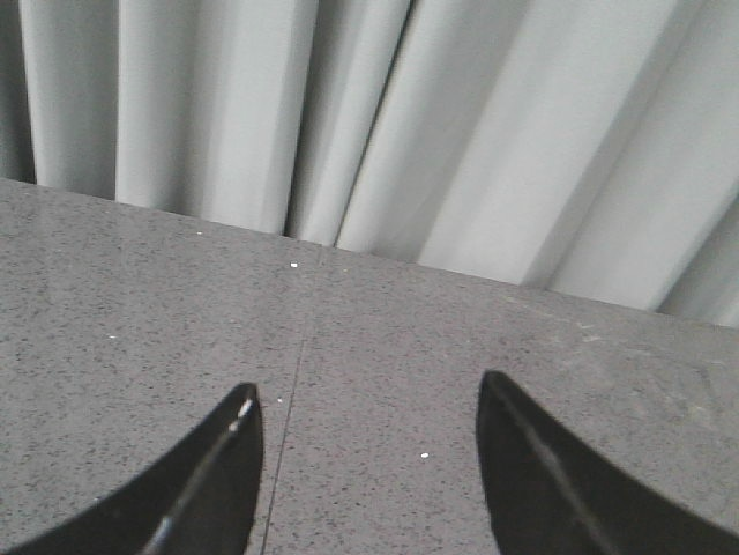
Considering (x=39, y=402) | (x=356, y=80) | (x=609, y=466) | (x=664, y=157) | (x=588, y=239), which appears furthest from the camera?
(x=588, y=239)

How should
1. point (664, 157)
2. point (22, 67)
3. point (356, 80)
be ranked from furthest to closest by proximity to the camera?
1. point (664, 157)
2. point (22, 67)
3. point (356, 80)

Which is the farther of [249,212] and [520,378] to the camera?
[249,212]

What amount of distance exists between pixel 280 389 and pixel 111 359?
135 millimetres

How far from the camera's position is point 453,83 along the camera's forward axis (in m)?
0.568

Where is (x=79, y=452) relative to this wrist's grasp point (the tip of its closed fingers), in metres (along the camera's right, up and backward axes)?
(-0.197, -0.095, -0.271)

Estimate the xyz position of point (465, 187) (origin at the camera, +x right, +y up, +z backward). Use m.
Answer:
(0.116, 0.088, -0.661)

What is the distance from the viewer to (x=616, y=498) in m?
0.070

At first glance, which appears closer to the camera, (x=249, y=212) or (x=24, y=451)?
(x=24, y=451)

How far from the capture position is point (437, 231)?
2.298 feet

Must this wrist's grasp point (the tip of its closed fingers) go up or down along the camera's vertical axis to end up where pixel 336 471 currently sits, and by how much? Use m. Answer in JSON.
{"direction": "down", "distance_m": 0.120}

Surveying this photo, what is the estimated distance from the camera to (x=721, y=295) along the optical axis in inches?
28.14

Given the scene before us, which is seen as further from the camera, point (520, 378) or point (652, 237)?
point (652, 237)

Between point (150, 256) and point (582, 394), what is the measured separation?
0.443 meters

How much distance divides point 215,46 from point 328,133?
0.138m

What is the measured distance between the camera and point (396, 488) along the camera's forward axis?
0.420m

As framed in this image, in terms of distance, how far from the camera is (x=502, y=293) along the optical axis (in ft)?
2.162

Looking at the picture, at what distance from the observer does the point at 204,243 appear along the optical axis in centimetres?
60.6

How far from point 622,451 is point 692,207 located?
0.291 meters

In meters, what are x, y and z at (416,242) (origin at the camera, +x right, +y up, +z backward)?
(0.062, 0.027, -0.705)

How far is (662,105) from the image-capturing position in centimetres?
60.9

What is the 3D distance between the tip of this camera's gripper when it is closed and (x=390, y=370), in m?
0.406

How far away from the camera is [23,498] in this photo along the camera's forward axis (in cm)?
35.5

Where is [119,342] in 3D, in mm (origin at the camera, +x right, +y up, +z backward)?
(-203, -65, -471)

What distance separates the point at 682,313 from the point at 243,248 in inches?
21.92

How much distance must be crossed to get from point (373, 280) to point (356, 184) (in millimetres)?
106

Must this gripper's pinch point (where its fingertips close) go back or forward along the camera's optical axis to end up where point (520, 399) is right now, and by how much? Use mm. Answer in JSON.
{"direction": "back", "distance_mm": 17}
